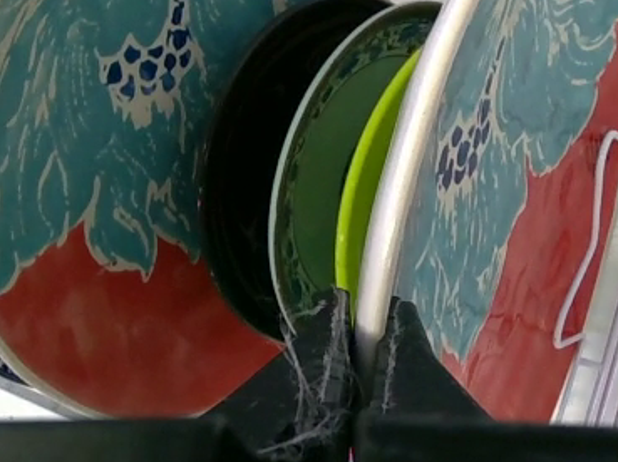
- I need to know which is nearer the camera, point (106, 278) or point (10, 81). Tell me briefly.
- That's point (10, 81).
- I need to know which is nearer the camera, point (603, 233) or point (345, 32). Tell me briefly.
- That's point (345, 32).
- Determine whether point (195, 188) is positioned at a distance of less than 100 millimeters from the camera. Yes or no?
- No.
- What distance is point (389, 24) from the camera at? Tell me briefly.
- I'd say 226 millimeters.
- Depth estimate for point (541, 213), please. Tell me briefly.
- Estimated at 241 millimeters.
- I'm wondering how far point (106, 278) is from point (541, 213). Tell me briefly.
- roughly 157 millimeters
